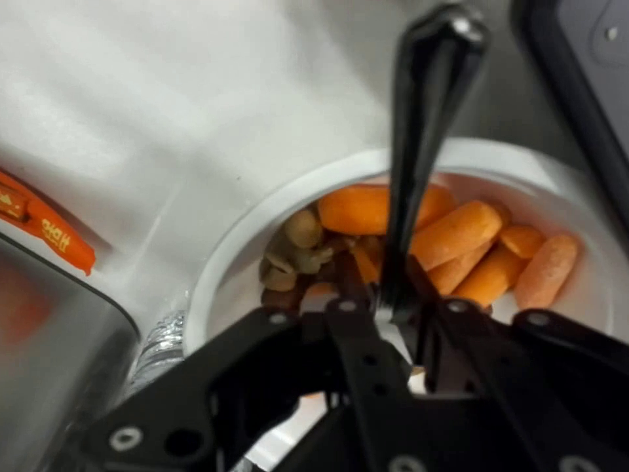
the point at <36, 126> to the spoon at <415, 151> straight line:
14.9 cm
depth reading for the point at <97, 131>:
18.2 cm
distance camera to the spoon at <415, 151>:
11.9 cm
